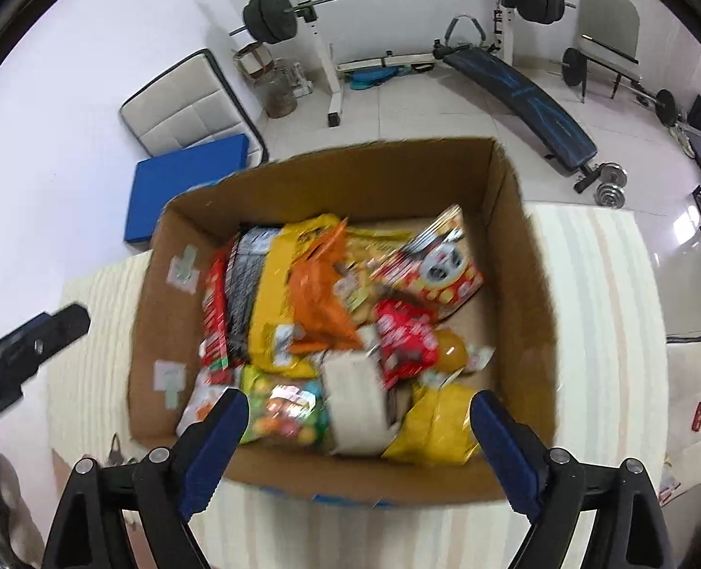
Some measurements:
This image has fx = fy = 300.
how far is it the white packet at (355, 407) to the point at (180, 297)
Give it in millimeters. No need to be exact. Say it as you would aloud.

Two hundred twenty-one millimetres.

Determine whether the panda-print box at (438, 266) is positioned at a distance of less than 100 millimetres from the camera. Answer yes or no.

No.

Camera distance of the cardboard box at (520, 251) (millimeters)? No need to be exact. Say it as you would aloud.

One hundred eighty-two millimetres.

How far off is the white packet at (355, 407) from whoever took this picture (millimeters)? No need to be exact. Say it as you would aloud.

Two hundred twenty millimetres.

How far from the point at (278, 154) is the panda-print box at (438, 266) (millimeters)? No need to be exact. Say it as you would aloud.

One thousand five hundred eight millimetres.

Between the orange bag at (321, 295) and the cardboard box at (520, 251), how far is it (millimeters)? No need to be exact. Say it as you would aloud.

One hundred forty-five millimetres.

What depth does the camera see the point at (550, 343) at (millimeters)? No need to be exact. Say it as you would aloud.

One hundred forty-two millimetres.

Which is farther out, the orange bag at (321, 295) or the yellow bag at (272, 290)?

The yellow bag.

